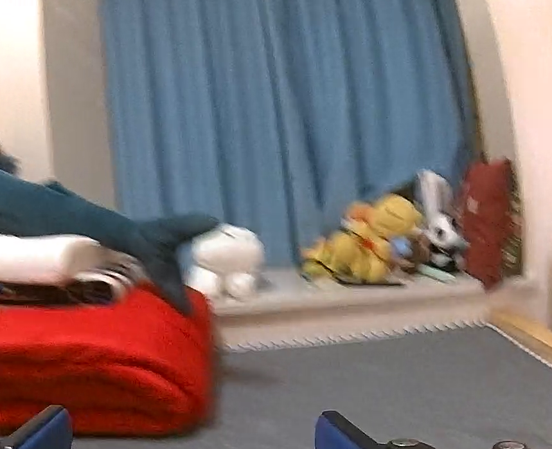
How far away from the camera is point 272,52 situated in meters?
2.26

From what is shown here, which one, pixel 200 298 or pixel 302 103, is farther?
pixel 302 103

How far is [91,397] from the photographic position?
934 mm

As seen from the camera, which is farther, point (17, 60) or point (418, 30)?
point (418, 30)

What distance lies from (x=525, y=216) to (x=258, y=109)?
1.31 m

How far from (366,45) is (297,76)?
0.39 metres

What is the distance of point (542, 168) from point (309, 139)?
1.12 m

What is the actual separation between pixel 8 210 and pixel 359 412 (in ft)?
3.46

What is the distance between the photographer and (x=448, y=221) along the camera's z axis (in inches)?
67.24

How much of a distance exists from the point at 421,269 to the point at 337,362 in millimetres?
578

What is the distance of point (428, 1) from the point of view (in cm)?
222.6

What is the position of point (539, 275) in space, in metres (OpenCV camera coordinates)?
(0.947, 0.140, 1.525)

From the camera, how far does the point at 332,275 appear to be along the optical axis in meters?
1.82

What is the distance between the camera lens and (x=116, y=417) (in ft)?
3.11

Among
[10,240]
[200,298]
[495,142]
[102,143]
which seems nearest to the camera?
[10,240]

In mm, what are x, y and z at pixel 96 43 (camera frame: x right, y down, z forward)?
(-835, -922, 2140)

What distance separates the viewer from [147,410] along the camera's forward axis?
0.94 meters

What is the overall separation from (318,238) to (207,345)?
43.89 inches

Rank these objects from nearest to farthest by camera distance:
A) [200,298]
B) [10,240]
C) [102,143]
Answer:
[10,240] → [200,298] → [102,143]

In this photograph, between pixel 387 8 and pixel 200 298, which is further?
pixel 387 8

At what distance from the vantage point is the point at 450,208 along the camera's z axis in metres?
1.88

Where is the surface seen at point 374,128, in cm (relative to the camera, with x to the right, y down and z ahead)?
(48.4, -47.3, 228.9)

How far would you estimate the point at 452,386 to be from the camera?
1.09 meters
